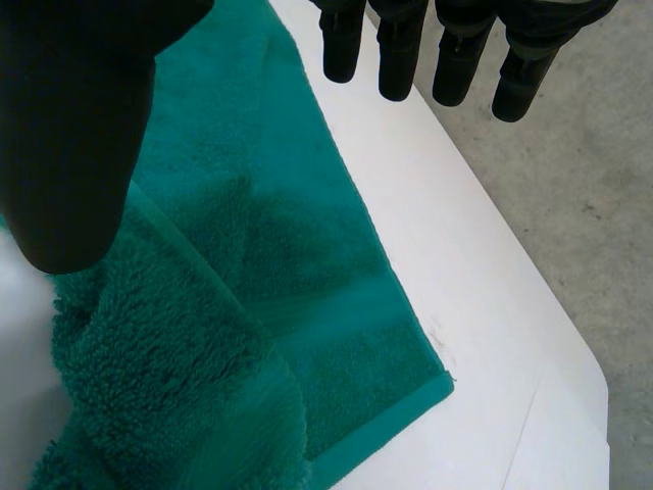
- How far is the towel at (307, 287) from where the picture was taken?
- Roughly 25.8 centimeters.
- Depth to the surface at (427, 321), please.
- That's 33.5 centimeters.
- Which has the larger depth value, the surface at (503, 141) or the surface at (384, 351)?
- The farther one is the surface at (503, 141).
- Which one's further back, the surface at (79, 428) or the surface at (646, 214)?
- My answer is the surface at (646, 214).
